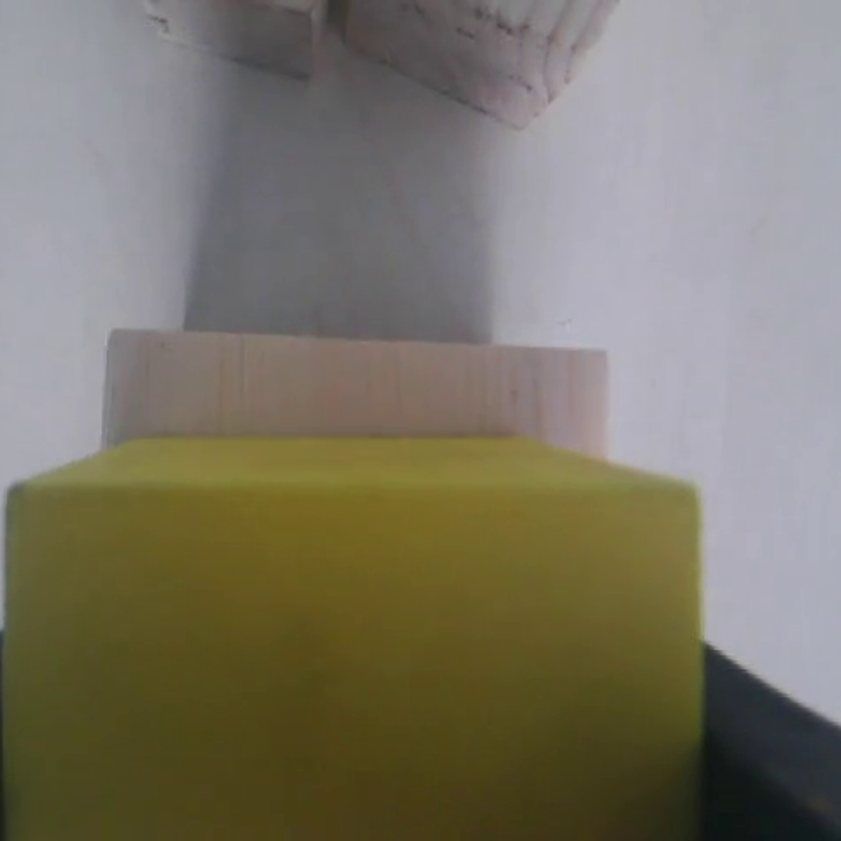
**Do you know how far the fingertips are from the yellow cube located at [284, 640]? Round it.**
2 in

